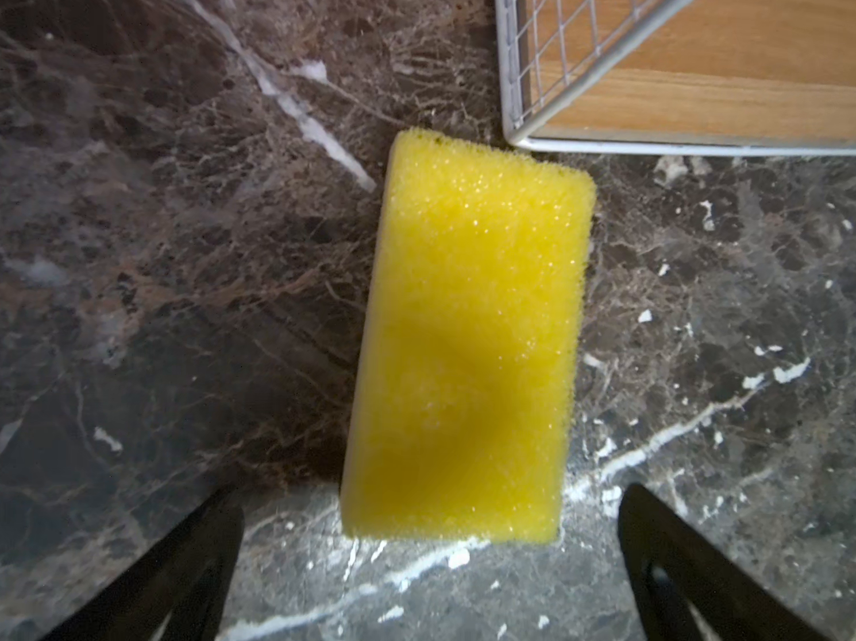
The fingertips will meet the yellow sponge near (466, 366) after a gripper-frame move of 1.3 cm to the right, 1.4 cm up and 3.4 cm forward.
